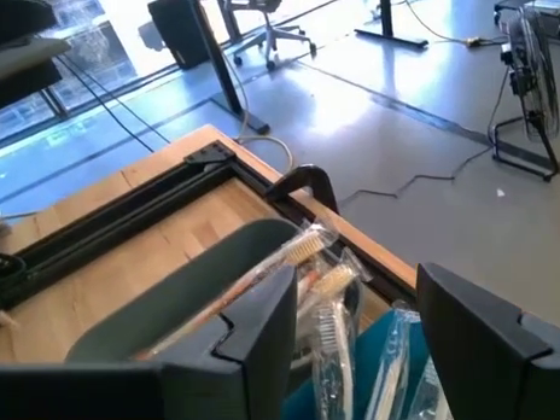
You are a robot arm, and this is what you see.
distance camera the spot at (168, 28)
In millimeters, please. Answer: 3139 millimeters
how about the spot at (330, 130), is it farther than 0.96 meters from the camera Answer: yes
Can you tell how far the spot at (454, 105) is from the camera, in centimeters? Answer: 205.9 centimeters
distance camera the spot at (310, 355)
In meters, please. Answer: 0.289 meters
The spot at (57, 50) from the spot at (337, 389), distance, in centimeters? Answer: 83.8 centimeters
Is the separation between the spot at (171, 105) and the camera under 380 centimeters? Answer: yes
